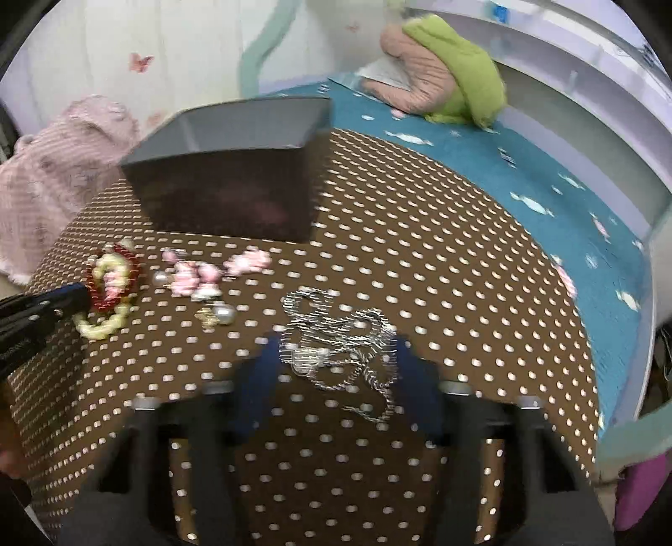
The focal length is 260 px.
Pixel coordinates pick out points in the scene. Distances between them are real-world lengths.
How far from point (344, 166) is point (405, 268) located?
0.12m

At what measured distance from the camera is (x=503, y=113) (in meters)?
1.04

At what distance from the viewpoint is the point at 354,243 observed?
0.17 metres

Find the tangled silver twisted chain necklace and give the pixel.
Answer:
[336, 336]

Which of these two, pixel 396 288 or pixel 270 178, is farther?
pixel 396 288

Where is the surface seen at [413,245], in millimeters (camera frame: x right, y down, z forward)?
(53, -19, 171)

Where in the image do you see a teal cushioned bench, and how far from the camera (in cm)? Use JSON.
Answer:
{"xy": [524, 177], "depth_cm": 75.4}

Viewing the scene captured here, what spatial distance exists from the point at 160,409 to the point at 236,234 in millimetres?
134

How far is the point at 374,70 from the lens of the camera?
3.336ft

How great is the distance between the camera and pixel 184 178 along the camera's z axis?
13.2 centimetres

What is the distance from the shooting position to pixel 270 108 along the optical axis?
161mm

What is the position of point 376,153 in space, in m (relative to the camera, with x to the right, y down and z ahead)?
(0.041, -0.122, 0.242)

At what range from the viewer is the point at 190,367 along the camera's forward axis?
0.12 metres

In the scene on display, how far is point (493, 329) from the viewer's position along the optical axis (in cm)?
13.3

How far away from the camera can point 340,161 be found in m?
0.23

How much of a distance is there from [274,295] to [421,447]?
116mm

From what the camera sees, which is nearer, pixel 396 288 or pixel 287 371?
pixel 287 371

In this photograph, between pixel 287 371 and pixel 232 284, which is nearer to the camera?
pixel 287 371

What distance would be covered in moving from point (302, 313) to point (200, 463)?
0.339ft
